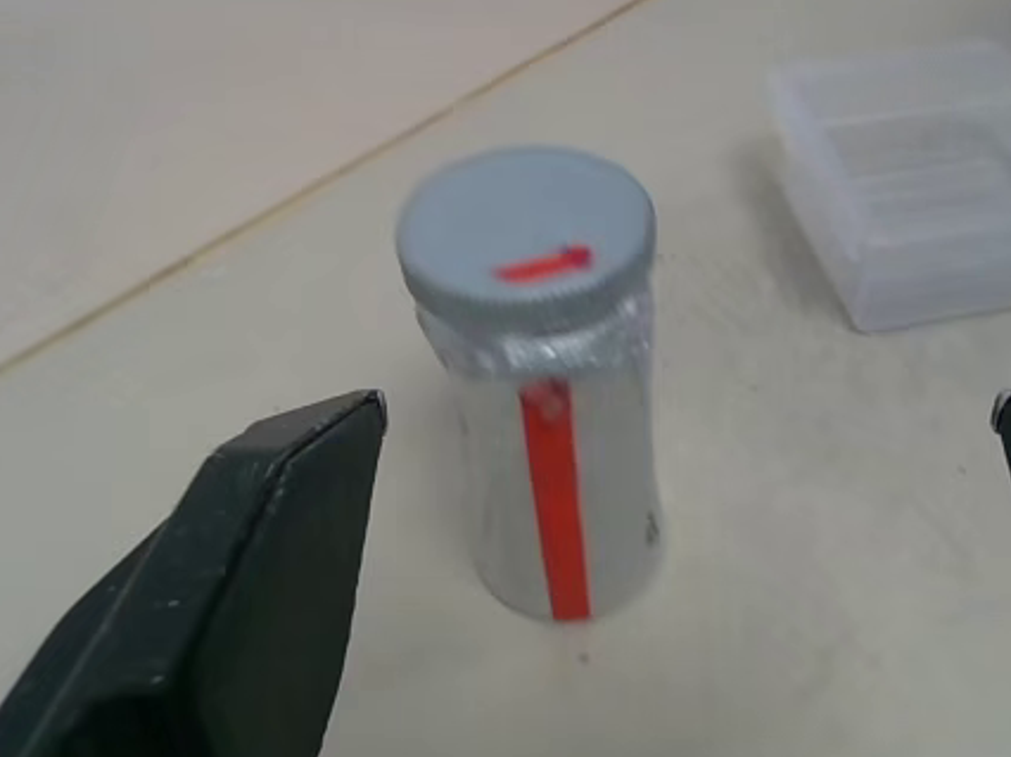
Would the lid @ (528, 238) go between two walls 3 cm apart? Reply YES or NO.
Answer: NO
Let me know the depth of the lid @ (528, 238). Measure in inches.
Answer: about 6.7 in
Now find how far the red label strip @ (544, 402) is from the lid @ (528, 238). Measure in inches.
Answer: about 1.2 in
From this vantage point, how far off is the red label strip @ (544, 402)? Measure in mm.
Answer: about 178 mm
